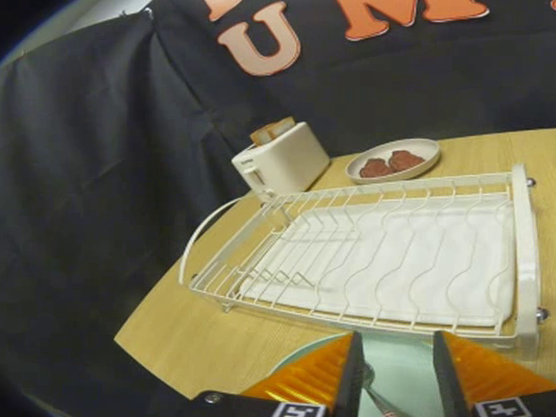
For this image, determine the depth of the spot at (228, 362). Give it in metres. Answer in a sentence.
The camera sees the spot at (228, 362) at a depth of 0.407 metres.
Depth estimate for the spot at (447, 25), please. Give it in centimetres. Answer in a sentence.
The spot at (447, 25) appears at a camera distance of 53.8 centimetres.
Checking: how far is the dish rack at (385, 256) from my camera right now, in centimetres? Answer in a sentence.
The distance from the camera to the dish rack at (385, 256) is 41.8 centimetres.
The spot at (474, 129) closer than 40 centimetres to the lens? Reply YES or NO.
NO
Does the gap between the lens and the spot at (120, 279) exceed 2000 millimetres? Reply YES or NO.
NO
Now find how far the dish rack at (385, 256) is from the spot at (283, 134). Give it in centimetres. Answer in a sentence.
A string stretched from the spot at (283, 134) to the dish rack at (385, 256) would measure 42.9 centimetres.
